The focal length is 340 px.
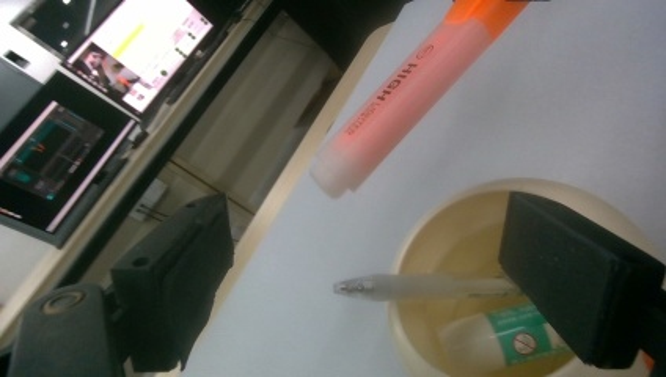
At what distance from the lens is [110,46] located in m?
1.505

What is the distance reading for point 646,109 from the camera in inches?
8.77

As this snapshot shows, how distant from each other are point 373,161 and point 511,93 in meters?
0.247

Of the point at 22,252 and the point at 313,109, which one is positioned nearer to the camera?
the point at 313,109

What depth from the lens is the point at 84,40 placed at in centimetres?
145.3

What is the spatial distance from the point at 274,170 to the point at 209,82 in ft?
2.116

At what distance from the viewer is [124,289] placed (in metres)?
0.062

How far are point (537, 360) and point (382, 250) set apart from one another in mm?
165

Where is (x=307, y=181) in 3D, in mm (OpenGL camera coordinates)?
(-36, 10, -467)

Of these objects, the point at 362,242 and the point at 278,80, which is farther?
the point at 278,80

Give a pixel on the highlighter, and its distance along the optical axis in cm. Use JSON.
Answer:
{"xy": [401, 95], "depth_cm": 12.5}

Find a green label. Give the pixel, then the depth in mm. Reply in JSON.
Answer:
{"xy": [504, 336], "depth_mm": 155}

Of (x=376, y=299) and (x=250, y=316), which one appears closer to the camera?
(x=376, y=299)

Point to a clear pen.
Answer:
[424, 286]

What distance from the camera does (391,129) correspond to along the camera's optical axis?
12.5 cm

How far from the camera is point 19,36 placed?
3560mm

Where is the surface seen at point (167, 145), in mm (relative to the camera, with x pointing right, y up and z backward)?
(-537, 141, -1097)

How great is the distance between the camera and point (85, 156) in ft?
5.020

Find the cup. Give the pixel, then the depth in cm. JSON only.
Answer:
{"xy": [473, 192], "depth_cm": 15.6}

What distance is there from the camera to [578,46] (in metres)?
0.287

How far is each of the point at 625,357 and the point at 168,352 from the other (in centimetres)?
8.7
